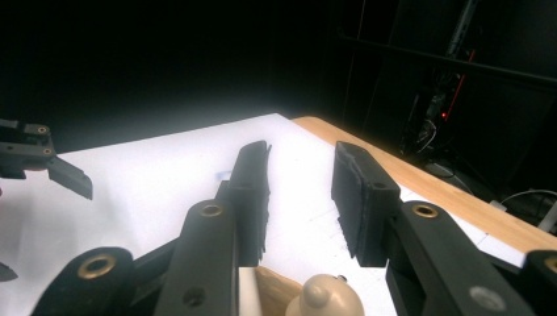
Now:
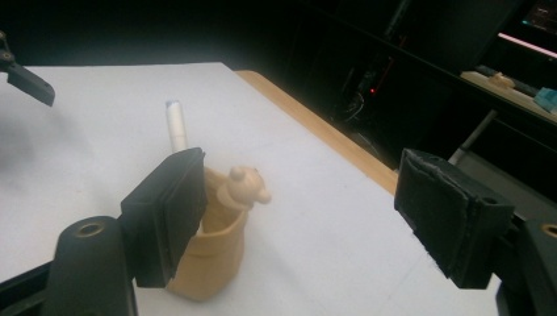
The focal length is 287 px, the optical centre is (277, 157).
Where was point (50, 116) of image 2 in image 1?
[102, 200]
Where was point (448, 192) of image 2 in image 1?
on the gripper
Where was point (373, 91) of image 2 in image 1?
[445, 115]
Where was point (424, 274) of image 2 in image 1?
out of view
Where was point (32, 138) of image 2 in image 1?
[80, 230]
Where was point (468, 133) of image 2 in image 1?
out of view
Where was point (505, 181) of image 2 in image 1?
out of view
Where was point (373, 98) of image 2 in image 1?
[446, 122]
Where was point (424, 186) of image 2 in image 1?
on the gripper
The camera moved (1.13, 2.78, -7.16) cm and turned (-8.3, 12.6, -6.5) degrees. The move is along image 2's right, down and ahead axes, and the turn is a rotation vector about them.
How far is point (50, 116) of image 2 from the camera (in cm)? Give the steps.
Same point in image 1: (102, 200)
Lens distortion: small
Corrected for the turn = (102, 200) rotated by (8.3, -12.6, 6.5) degrees = (0, 134)
Disparity in x = 0 - 50 = -50 px
Pixels from centre = 0 - 277 = -277 px
Depth = (focal length * move right - pixels from centre * move ahead) / disparity = (287 * 1.13 - (-277) * (-7.16)) / (-50) = (324.31 - 1983.32) / (-50) = -1659.01 / (-50) = 33.2 cm
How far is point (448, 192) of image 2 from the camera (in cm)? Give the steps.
Same point in image 1: it moves with the camera, so can't triangulate
Estimated depth ~ 7.4 cm
